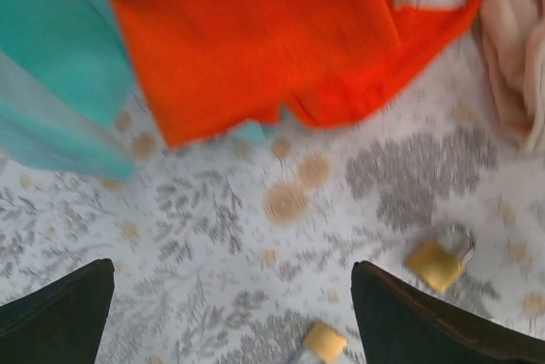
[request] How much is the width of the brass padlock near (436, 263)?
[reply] It measures about 36 mm.
